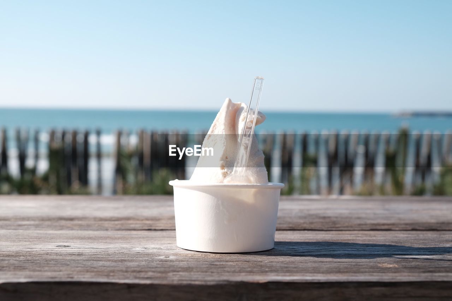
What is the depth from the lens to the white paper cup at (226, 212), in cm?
58.6
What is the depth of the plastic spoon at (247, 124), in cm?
59.2
